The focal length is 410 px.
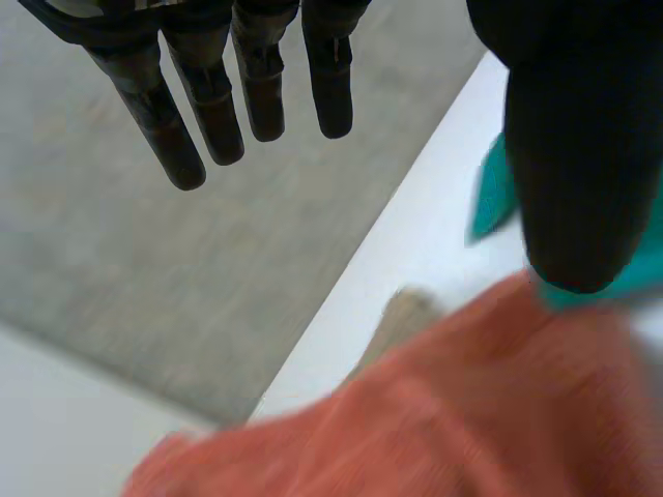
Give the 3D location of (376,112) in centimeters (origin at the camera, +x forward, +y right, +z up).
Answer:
(61.1, 6.6, 21.0)

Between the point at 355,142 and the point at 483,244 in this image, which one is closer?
the point at 483,244

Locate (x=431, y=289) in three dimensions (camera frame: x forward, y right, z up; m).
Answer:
(0.370, 0.090, -0.034)

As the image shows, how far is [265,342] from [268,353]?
20 mm

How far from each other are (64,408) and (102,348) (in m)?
0.10

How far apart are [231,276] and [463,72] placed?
1.558 ft

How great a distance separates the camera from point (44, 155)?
21.10 inches

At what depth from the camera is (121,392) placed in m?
0.57

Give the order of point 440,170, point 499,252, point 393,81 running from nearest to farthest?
point 499,252 < point 440,170 < point 393,81

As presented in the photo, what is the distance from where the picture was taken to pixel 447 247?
0.39 metres

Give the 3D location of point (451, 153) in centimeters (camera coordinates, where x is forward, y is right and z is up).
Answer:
(51.4, 15.0, 12.5)

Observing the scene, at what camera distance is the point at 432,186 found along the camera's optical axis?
1.667 feet

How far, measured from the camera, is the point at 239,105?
57.4 centimetres

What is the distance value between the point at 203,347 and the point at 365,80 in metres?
0.47

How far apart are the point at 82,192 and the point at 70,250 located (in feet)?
0.27

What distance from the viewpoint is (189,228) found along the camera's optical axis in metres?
0.59

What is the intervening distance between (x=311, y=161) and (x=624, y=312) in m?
0.47

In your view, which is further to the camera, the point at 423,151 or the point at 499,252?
the point at 423,151

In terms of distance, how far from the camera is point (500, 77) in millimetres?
512

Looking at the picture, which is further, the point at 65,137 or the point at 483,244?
the point at 65,137

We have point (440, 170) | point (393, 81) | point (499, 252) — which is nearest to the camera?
point (499, 252)

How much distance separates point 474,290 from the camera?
12.27 inches

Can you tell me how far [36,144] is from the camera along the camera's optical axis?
53.2 centimetres
